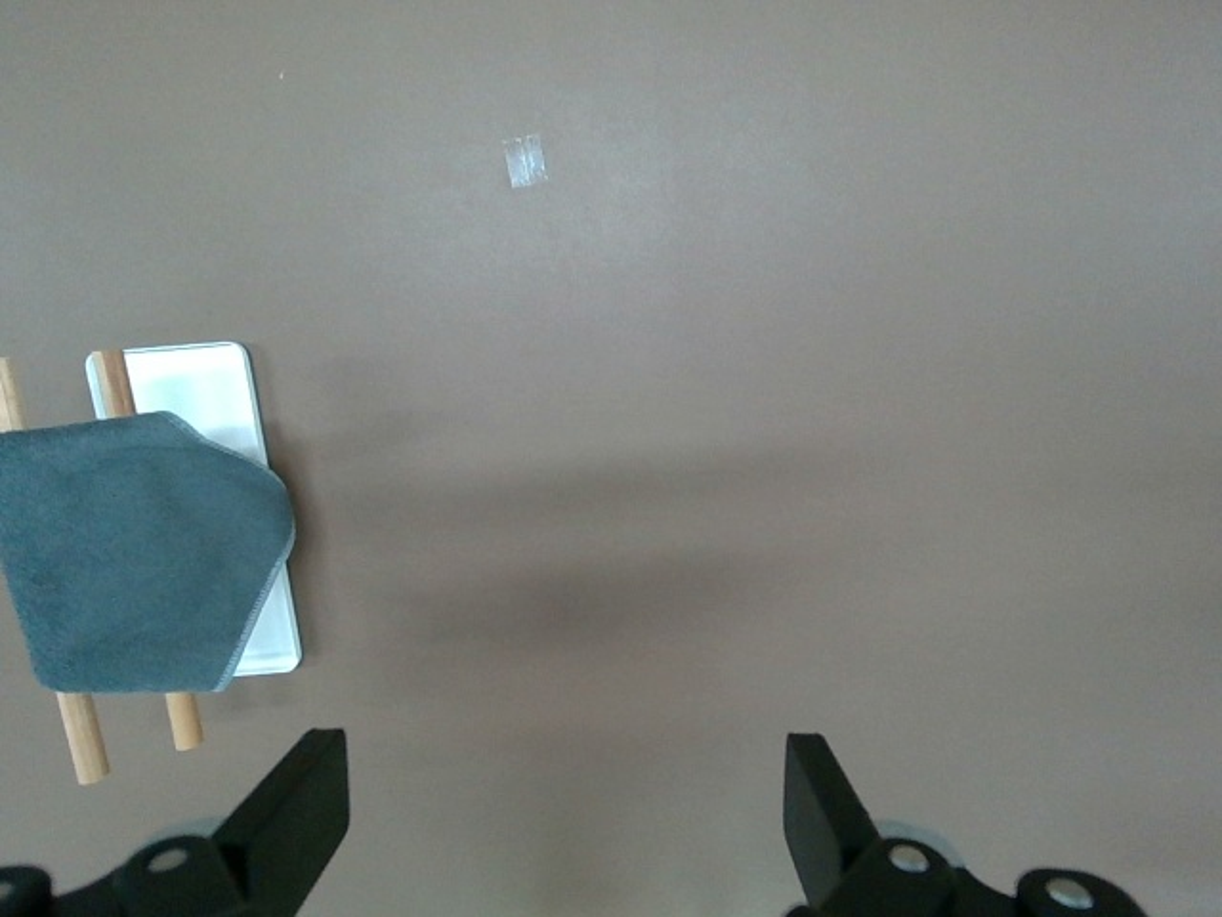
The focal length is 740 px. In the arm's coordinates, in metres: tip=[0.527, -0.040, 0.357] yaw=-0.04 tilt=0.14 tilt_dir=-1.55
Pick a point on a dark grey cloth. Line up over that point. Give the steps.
Dark grey cloth: at (146, 539)
Spot straight below the gripper: (597, 437)
Gap right in the image ≈ -0.256 m
Gap up in the image ≈ -0.031 m
Image right, in the arm's axes = (cos(yaw), sin(yaw)) = (cos(-0.04), sin(-0.04)) = (0.999, -0.040)
Image up, in the arm's axes = (-sin(yaw), cos(yaw)) = (0.040, 0.999)
Move = gap right × image right + gap up × image up = -0.256 × (0.999, -0.040) + (-0.031) × (0.040, 0.999) = (-0.257, -0.021) m
Goal = tip + move = (0.527, -0.040) + (-0.257, -0.021) = (0.270, -0.061) m
Distance to move = √((-0.257)² + (-0.021)²) = 0.258 m
Lined up before the move (within 0.02 m)? 0.258 ≥ 0.02, so no
